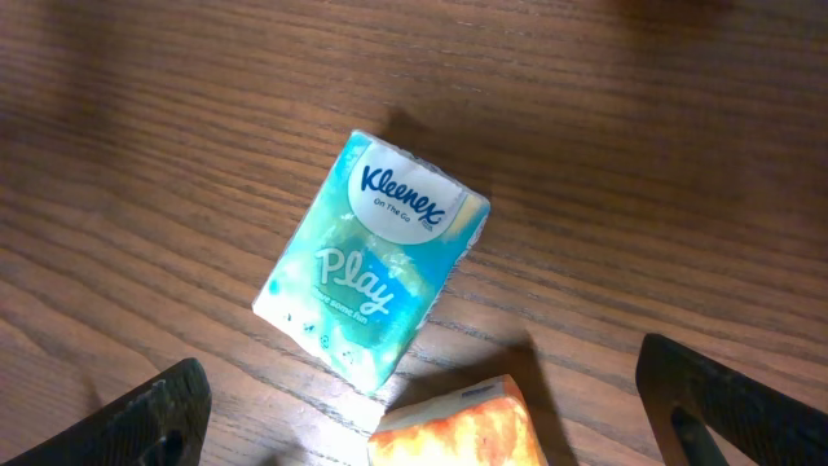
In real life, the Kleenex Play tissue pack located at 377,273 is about 3 inches long.
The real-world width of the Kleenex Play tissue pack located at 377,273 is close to 2 inches.
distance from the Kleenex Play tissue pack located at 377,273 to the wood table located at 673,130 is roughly 4 inches
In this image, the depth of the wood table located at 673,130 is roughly 6 inches.
